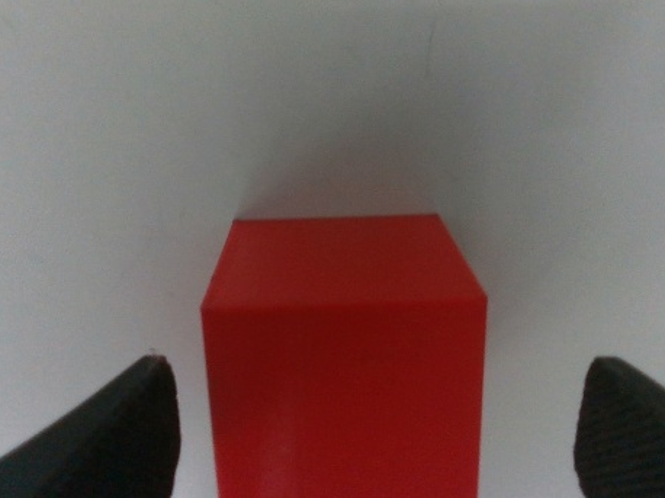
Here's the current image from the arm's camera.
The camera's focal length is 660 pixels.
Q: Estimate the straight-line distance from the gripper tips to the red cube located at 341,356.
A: 0.012 meters.
